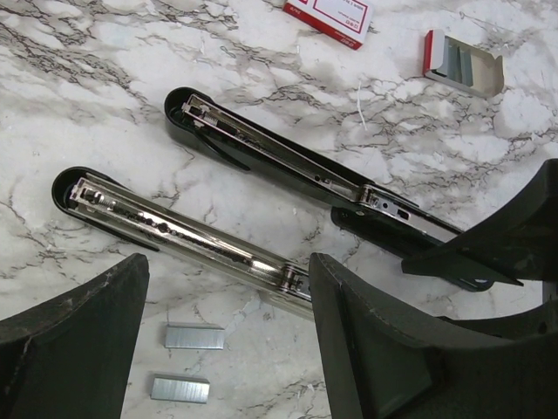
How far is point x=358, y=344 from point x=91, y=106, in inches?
Around 8.4in.

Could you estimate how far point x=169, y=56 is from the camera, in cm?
Around 24.9cm.

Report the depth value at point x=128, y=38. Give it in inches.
Around 9.4in.

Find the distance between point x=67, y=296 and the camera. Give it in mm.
Around 93mm.

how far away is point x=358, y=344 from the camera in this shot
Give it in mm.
Around 90mm.

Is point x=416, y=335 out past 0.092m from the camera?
No.

